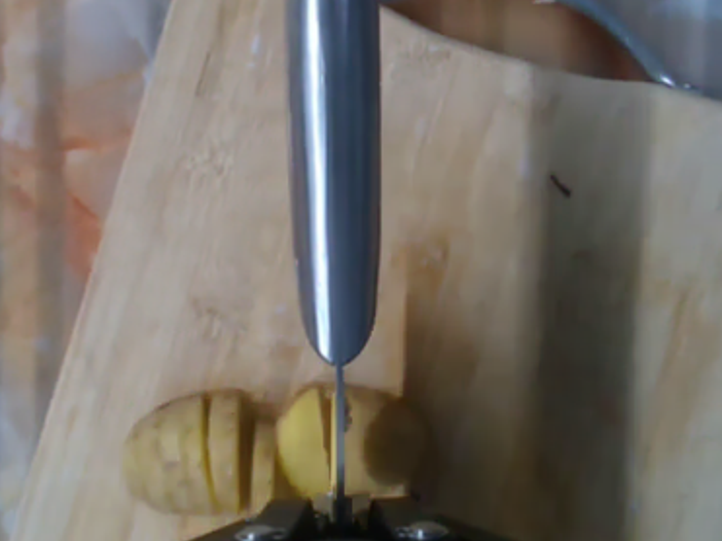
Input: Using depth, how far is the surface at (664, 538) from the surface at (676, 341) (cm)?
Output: about 7 cm
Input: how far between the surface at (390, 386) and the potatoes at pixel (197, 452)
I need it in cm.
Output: about 7 cm
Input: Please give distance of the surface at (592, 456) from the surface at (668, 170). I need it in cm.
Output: about 10 cm
